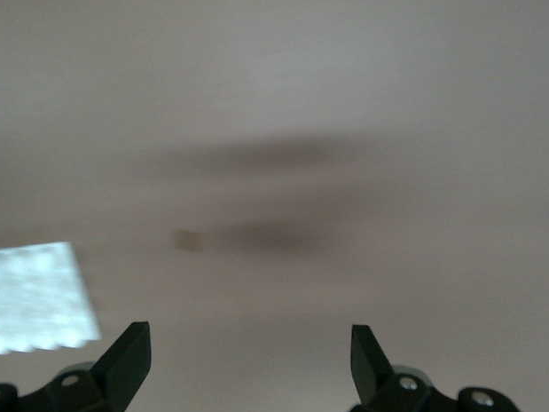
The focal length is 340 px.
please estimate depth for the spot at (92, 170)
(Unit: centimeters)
36.2 cm
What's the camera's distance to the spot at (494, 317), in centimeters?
37.5 cm
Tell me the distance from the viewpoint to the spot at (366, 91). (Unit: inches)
12.6 in
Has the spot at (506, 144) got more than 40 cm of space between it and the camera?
No
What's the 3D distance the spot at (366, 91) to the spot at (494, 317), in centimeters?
28.4 cm
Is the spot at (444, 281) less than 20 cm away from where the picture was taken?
No
